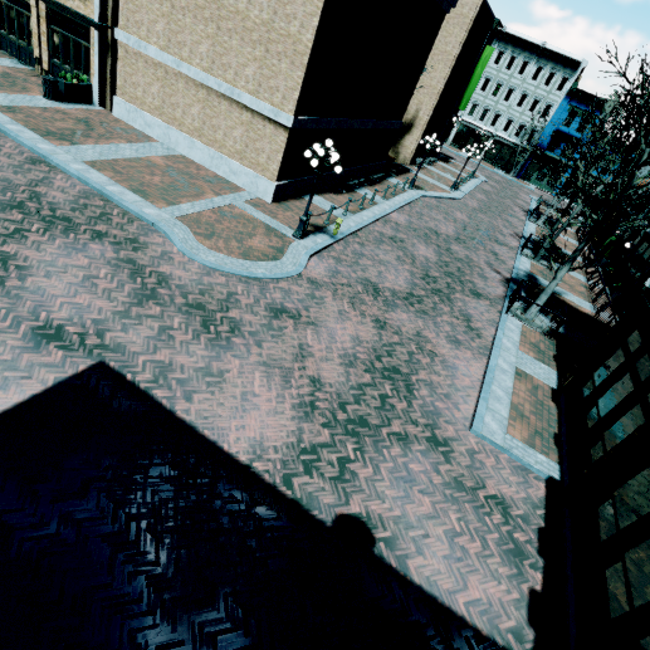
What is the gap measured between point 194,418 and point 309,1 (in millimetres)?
14263

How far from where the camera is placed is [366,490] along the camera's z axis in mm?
7873

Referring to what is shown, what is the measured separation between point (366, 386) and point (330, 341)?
1776 millimetres

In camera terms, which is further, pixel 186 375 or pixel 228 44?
pixel 228 44

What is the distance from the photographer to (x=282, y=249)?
48.0ft

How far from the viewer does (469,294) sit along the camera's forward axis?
17.4 metres

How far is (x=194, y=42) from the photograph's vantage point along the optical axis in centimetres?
1633

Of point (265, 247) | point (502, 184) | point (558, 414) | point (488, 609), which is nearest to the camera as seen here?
point (488, 609)

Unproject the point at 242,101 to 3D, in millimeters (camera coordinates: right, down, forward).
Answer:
(-3304, -8918, 16280)

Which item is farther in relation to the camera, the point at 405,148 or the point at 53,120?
the point at 405,148

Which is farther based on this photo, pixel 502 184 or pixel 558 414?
pixel 502 184

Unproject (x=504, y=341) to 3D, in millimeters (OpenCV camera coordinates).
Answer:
(6617, 606, 14754)

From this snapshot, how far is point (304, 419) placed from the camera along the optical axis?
8.79m

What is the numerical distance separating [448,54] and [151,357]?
32.9m

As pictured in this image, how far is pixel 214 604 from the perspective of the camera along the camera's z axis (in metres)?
5.57

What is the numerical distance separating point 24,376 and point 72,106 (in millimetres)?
16676

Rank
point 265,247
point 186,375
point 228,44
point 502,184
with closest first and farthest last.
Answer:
point 186,375 < point 265,247 < point 228,44 < point 502,184

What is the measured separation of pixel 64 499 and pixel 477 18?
3751 cm

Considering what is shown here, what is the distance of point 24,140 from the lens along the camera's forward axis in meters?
14.3

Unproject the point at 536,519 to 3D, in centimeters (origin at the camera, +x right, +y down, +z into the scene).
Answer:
(466, 430, 875)

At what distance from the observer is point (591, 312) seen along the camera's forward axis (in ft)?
68.3

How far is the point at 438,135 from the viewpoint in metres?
38.7

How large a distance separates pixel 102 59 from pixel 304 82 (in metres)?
10.5
